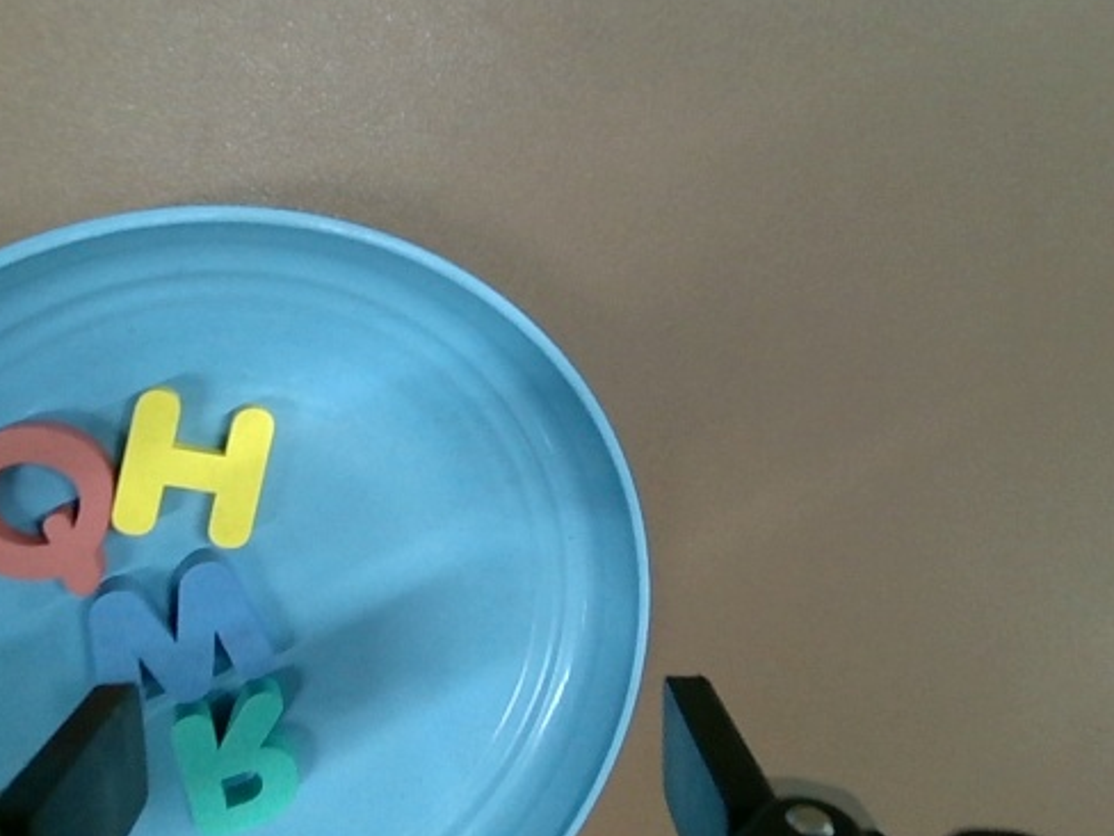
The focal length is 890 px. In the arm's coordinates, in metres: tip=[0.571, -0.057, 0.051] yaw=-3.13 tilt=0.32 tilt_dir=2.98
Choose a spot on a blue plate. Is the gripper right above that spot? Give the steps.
Blue plate: pixel (441, 565)
Where the gripper would land: (350, 584)
Offset right in the picture ~ 0.023 m
Offset up in the picture ~ 0.003 m
Picture right, in the arm's axes = (cos(yaw), sin(yaw)) = (cos(-3.13), sin(-3.13)) = (-1.000, -0.012)
Picture up, in the arm's axes = (-sin(yaw), cos(yaw)) = (0.012, -1.000)
Move = offset right * picture right + offset up * picture up = 0.023 * (-1.000, -0.012) + 0.003 * (0.012, -1.000) = (-0.023, -0.003) m
Target = tip + move = (0.571, -0.057) + (-0.023, -0.003) = (0.548, -0.060) m
Length of the move = sqrt((-0.023)**2 + (-0.003)**2) = 0.023 m
Lined up (within 0.02 m)? 0.023 >= 0.02, so no
